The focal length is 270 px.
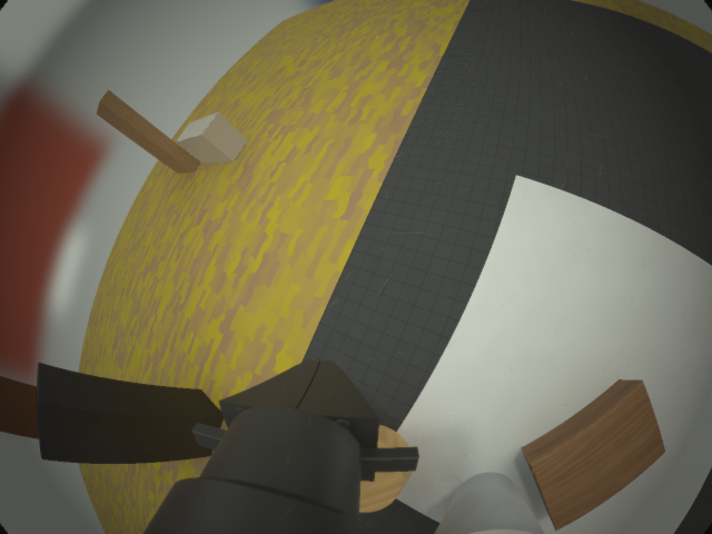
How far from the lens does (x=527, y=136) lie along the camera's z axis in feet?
0.691

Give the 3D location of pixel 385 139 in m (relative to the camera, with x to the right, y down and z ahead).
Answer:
(0.142, -0.615, 1.215)

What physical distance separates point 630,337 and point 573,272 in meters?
0.071

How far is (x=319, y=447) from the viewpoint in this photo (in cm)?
6.1

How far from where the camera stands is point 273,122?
1758mm

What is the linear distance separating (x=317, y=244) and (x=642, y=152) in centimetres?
110.1

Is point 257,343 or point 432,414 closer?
point 432,414

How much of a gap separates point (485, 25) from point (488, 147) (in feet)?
1.082

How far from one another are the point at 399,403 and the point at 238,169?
6.256 ft

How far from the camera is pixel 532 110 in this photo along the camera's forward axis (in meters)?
0.217

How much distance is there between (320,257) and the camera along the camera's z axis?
3.667 feet

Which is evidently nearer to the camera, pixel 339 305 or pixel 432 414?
pixel 432 414

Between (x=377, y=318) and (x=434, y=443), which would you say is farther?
(x=377, y=318)

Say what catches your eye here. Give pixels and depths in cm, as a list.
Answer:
- cup (488, 508): 8.0 cm
- block (587, 444): 9.1 cm

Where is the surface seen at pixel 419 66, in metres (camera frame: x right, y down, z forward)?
(0.400, -1.256, 1.352)

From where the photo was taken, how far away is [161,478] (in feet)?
3.532

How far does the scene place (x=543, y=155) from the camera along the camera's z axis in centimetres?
19.8

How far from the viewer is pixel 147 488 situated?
1.103 metres
